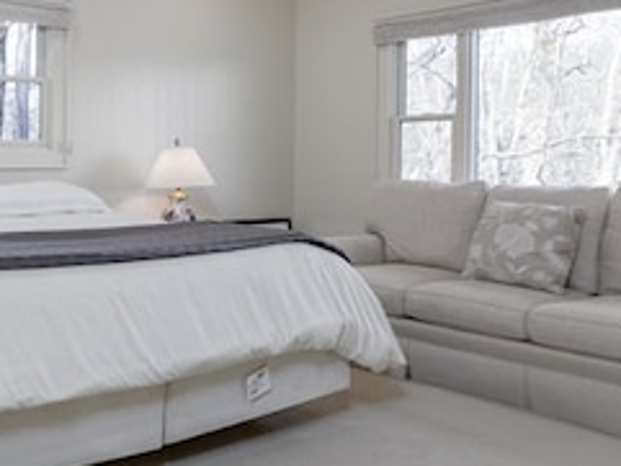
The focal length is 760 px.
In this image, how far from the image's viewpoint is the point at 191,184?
4.82 metres

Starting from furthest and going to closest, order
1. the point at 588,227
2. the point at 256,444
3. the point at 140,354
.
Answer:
the point at 588,227, the point at 256,444, the point at 140,354

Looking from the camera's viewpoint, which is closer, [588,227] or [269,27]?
[588,227]

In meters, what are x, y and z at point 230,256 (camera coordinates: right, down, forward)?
(-0.32, 0.08, 2.91)

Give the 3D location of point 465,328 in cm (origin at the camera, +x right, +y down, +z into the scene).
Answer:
(69, 43, 386)

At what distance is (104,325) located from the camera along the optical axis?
7.84ft

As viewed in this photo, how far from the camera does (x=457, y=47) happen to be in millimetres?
5130

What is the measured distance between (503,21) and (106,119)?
8.23 ft

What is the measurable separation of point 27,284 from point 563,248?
8.91 feet

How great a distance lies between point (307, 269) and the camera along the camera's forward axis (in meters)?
3.10

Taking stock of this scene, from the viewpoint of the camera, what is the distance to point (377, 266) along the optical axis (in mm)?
4689

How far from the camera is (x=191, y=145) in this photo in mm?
5315

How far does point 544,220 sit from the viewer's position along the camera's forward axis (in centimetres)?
412

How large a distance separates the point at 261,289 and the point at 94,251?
645 millimetres

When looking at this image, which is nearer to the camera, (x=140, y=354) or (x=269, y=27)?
(x=140, y=354)

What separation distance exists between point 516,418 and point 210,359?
1.56 m

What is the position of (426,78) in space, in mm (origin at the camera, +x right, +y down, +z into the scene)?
(748, -1062, 5339)

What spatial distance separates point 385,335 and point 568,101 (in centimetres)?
224

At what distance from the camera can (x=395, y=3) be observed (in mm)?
5317

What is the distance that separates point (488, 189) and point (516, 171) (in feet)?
1.43

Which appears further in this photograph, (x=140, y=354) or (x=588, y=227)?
(x=588, y=227)

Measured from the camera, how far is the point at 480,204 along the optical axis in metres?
4.60

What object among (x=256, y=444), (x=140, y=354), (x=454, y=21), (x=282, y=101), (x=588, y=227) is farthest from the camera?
(x=282, y=101)
